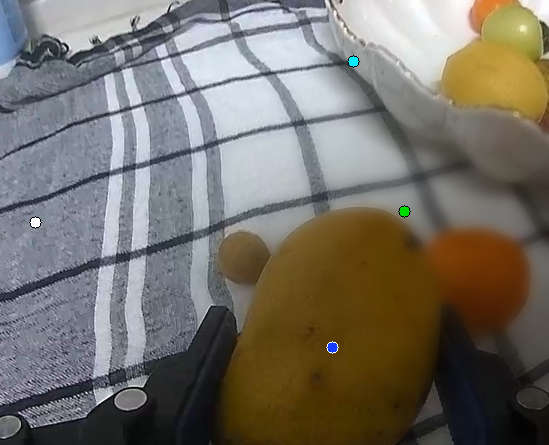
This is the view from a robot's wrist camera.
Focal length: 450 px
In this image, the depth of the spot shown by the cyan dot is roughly 22.8 centimeters.
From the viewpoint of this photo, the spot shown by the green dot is 21.2 centimeters away.
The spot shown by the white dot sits 22.4 centimeters from the camera.
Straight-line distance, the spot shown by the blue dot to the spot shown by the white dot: 20.1 centimeters.
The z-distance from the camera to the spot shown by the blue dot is 8.8 centimeters.
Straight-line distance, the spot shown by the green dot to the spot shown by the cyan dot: 8.7 centimeters.
